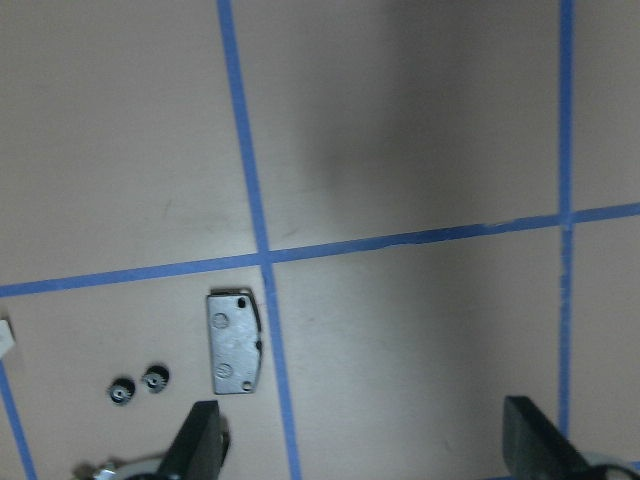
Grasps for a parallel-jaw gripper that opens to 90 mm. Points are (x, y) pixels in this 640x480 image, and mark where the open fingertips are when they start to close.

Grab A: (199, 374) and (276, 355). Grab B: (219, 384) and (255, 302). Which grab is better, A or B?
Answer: A

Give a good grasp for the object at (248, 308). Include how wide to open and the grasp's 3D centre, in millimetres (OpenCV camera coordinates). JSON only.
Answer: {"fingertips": [[199, 342], [275, 341]], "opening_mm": 65, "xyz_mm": [-73, 86, 398]}

